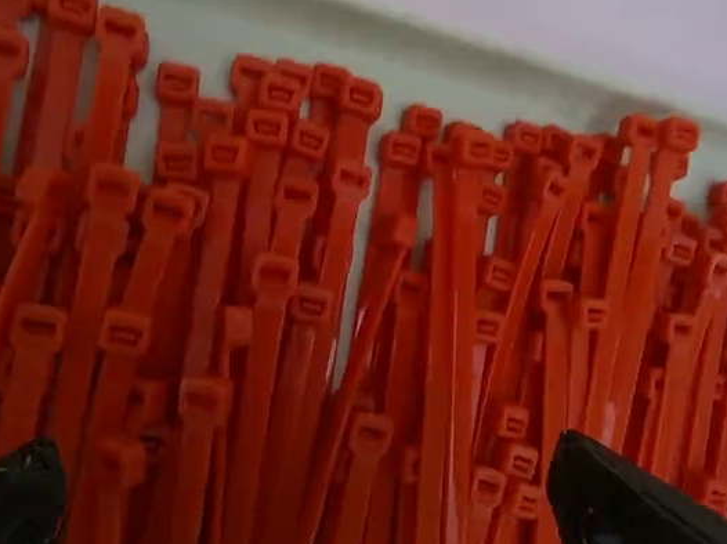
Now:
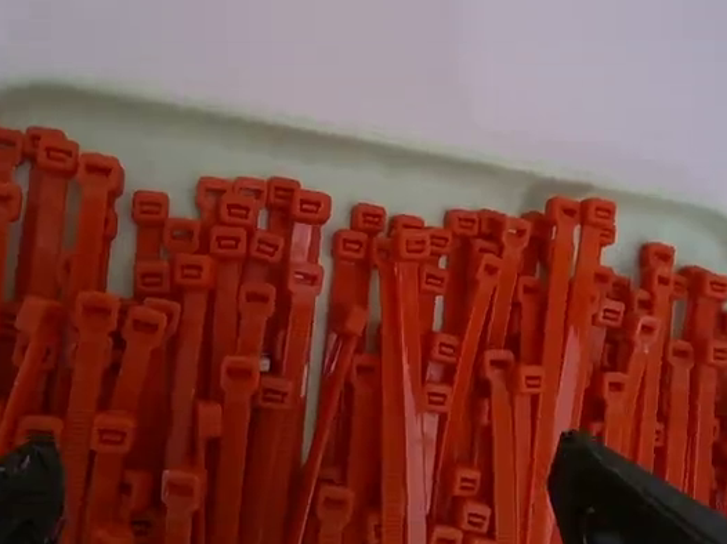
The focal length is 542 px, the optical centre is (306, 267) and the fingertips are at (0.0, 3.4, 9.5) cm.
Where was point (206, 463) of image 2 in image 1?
[231, 376]
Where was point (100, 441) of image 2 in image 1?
[111, 338]
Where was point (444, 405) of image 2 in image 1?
[494, 335]
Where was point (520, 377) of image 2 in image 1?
[581, 310]
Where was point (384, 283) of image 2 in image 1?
[439, 193]
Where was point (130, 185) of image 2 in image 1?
[155, 56]
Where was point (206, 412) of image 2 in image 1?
[234, 316]
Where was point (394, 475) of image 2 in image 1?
[438, 409]
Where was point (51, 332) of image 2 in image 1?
[57, 209]
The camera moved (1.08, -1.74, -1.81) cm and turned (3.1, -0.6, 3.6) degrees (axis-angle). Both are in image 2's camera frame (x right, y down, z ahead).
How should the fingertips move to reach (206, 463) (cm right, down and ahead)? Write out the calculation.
Same point in image 1: (231, 376)
Lens distortion: small
Without the rotation = (231, 376) rotated by (-3.1, 0.6, -3.6) degrees = (244, 411)
Disparity in y = 411 - 463 = -52 px
Pixels from centre = 411 - 267 = 144 px
Depth = (focal length · move down - pixels from centre · move ahead) / disparity = (542 · (-1.74) - 144 · (-1.81)) / (-52) = (-943.08 - (-260.64)) / (-52) = -682.44 / (-52) = 13.1 cm
Right of the camera = (x - centre x) · depth / focal length = (206 - 306) · 13.1 / 542 = -2.4 cm
Down from the camera = (y - centre y) · depth / focal length = (463 - 267) · 13.1 / 542 = 4.7 cm
From the fingertips = (right, down, depth) - fingertips = (-2.4, 4.7, 13.1) - (0.0, 3.4, 9.5) = (-2.4, 1.3, 3.6) cm
Would closing now pinch that exact spot? no
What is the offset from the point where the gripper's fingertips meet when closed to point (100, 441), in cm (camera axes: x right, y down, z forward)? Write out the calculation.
Same point in image 1: (111, 338)
Lens distortion: small
Without the rotation = (111, 338) rotated by (-3.1, 0.6, -3.6) degrees = (121, 380)
Disparity in y = 380 - 441 = -61 px
Pixels from centre = 380 - 267 = 113 px
Depth = (focal length · move down - pixels from centre · move ahead) / disparity = (542 · (-1.74) - 113 · (-1.81)) / (-61) = (-943.08 - (-204.53)) / (-61) = -738.55 / (-61) = 12.1 cm
Right of the camera = (x - centre x) · depth / focal length = (100 - 306) · 12.1 / 542 = -4.6 cm
Down from the camera = (y - centre y) · depth / focal length = (441 - 267) · 12.1 / 542 = 3.9 cm
From the fingertips = (right, down, depth) - fingertips = (-4.6, 3.9, 12.1) - (0.0, 3.4, 9.5) = (-4.6, 0.5, 2.6) cm
Would closing now pinch that exact spot? no
